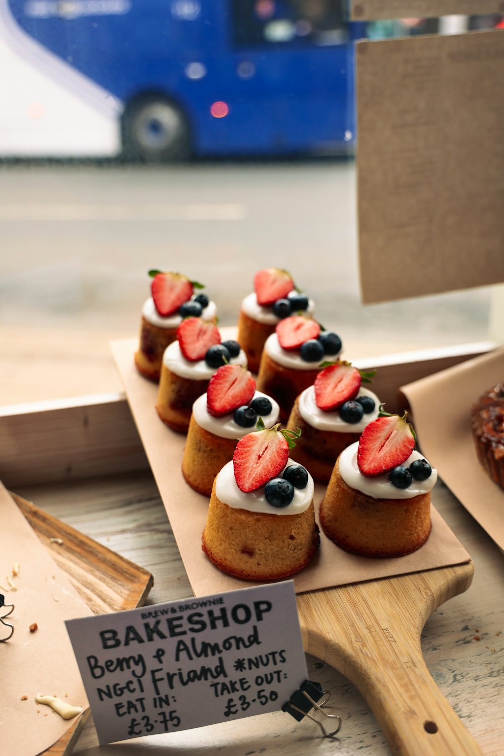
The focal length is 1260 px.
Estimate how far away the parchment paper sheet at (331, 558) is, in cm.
68.5
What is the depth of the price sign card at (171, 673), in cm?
60.5
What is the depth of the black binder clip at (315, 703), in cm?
62.9
